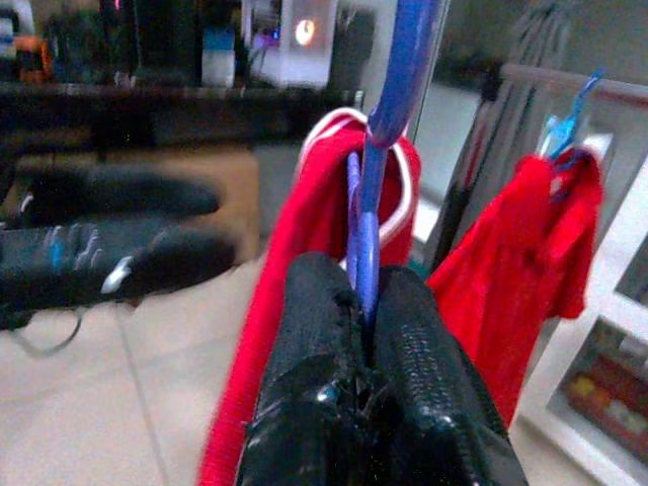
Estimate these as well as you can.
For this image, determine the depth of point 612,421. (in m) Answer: 0.916 metres
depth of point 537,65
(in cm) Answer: 106.2 centimetres
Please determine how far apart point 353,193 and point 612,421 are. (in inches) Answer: 43.9 inches
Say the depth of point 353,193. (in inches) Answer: 4.4 inches
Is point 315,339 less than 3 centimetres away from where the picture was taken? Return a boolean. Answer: False
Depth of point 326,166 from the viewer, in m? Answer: 0.124 metres
